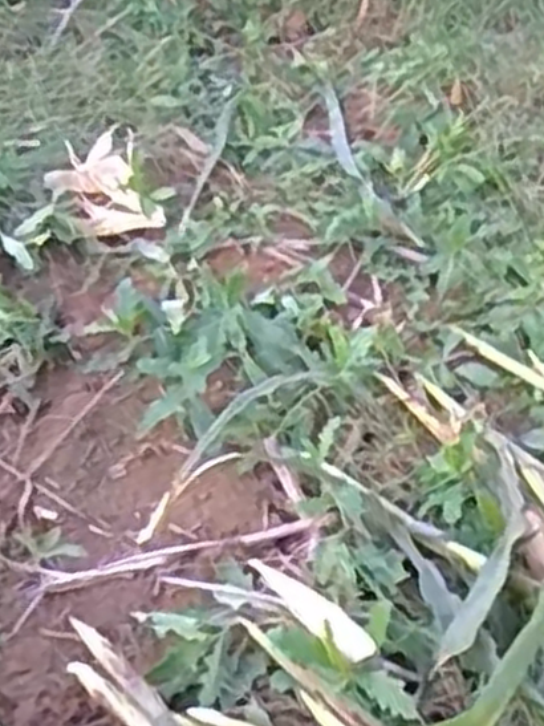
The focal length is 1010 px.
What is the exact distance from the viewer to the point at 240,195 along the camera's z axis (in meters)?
1.66

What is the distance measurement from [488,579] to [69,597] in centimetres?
46.2

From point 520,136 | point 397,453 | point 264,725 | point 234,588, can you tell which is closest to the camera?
point 264,725

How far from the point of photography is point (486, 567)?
108.7 cm

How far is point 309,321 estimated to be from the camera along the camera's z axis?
1450 mm

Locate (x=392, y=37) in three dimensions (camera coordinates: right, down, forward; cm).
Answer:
(26.6, -71.9, 222.4)

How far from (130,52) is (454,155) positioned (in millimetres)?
643

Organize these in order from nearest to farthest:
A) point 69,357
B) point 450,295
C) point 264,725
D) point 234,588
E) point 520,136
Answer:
point 264,725 < point 234,588 < point 69,357 < point 450,295 < point 520,136

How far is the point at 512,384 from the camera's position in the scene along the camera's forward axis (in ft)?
4.52

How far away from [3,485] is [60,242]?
0.45 meters

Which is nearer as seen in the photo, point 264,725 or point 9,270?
point 264,725

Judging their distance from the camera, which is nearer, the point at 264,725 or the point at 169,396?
the point at 264,725

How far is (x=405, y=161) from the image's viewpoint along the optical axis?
180.0 cm

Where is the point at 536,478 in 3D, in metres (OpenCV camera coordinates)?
(0.318, 0.139, 1.210)

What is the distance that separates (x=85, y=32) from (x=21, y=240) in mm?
615

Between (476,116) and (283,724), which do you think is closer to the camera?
(283,724)

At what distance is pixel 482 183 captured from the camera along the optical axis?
1736 mm

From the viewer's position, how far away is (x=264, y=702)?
98.6 cm

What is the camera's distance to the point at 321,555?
3.583ft

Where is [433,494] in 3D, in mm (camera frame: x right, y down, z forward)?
(192, 157, 1199)

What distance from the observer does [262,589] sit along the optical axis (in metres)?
1.07

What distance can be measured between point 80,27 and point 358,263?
2.660ft

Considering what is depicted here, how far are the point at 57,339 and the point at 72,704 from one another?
55.7 centimetres
